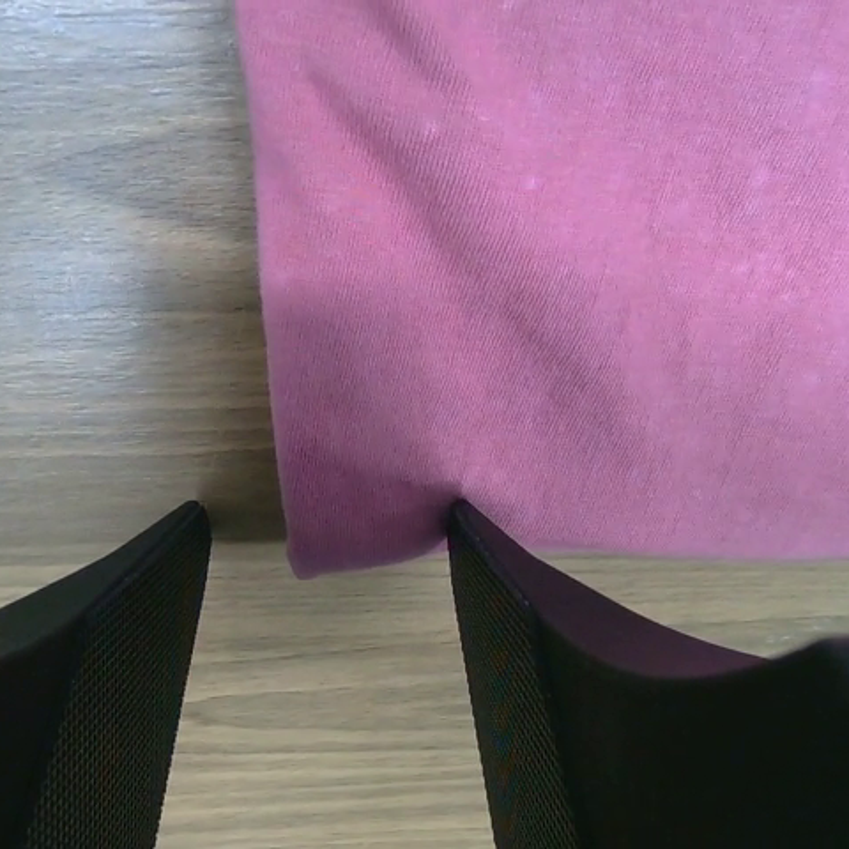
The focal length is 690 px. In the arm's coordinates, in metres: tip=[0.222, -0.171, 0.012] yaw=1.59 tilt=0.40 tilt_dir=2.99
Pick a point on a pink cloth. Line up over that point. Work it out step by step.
Pink cloth: at (586, 246)
Going straight down, the gripper lands at: (326, 509)
Error right in the image ≈ 0.046 m
Error up in the image ≈ 0.057 m
Image right, in the arm's axes = (cos(yaw), sin(yaw)) = (cos(1.59), sin(1.59)) = (-0.019, 1.000)
Image up, in the arm's axes = (-sin(yaw), cos(yaw)) = (-1.000, -0.019)
Move = error right * image right + error up * image up = 0.046 * (-0.019, 1.000) + 0.057 * (-1.000, -0.019) = (-0.058, 0.045) m
Goal = tip + move = (0.222, -0.171) + (-0.058, 0.045) = (0.164, -0.126) m
Length of the move = sqrt((-0.058)^2 + 0.045^2) = 0.073 m
Lined up before moving (within 0.02 m)? 0.073 >= 0.02, so no
